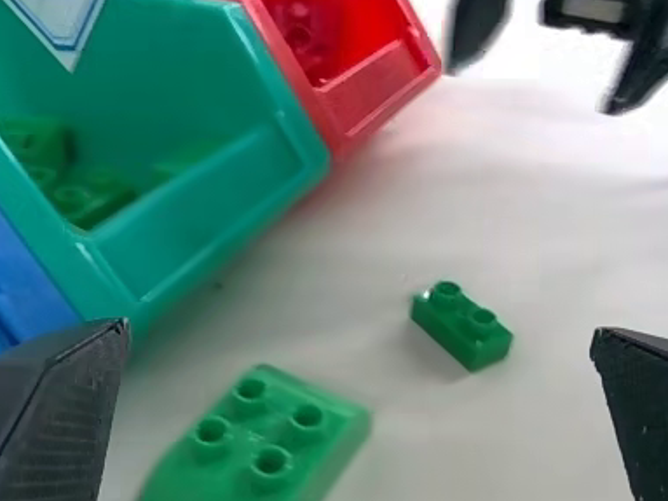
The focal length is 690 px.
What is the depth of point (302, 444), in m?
0.158
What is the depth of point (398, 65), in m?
0.307
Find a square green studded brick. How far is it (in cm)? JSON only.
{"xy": [468, 329], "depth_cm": 20.7}
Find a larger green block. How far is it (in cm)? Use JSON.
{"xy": [236, 489], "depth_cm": 14.8}
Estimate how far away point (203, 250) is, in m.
0.195
